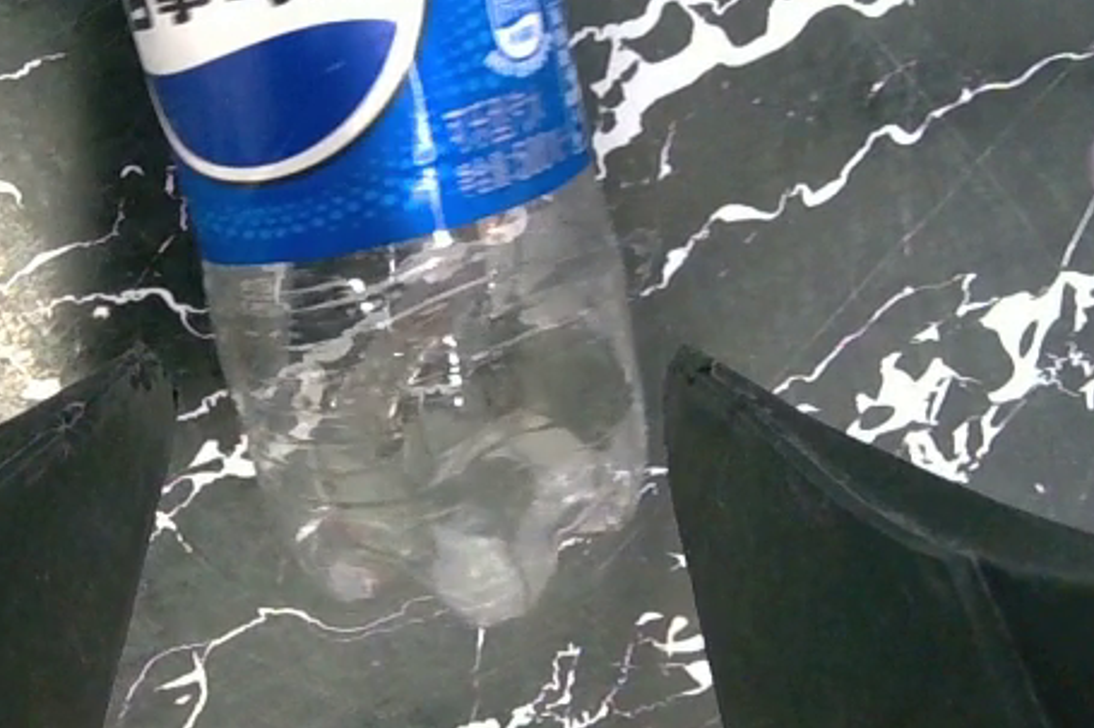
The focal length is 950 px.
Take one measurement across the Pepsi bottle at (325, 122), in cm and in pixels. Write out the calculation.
True size ≈ 5.6 cm
Endpoints: (178, 163), (568, 56)
Apparent size = √((568 - 178)² + (163 - 56)²) = 404 px
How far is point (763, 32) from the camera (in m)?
0.189
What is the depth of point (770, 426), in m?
0.106
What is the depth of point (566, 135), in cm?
13.2
